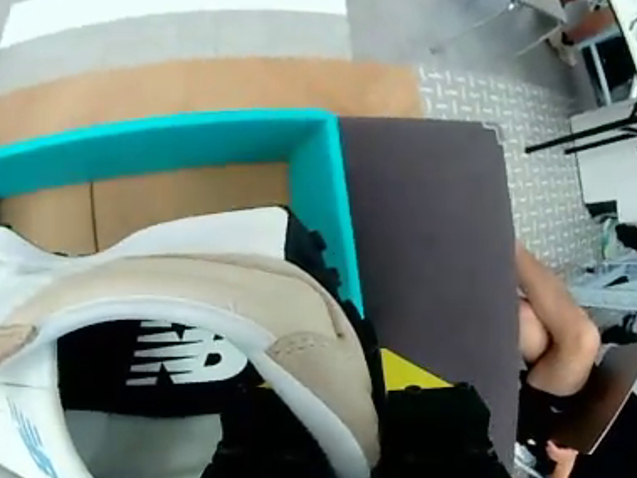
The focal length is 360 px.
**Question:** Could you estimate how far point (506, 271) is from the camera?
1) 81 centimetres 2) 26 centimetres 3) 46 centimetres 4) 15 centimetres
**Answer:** 3

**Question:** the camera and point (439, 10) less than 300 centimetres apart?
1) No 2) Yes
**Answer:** 2

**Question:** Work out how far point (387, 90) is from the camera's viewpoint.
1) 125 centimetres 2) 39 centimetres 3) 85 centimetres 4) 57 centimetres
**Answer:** 1

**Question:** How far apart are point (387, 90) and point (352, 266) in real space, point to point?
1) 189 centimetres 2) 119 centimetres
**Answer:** 2

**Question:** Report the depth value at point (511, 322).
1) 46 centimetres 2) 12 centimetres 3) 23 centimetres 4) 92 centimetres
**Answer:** 1

